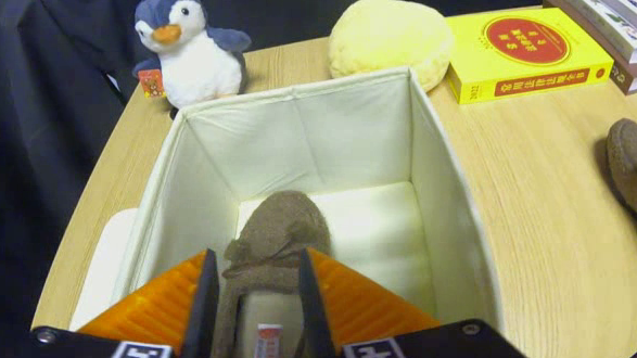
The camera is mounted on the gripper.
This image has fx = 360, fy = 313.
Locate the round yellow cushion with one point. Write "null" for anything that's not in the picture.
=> (x=390, y=39)
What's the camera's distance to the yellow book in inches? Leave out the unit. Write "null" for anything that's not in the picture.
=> 16.5
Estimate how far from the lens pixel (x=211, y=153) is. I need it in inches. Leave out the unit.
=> 12.7
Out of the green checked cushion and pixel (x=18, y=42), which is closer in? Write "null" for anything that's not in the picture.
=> null
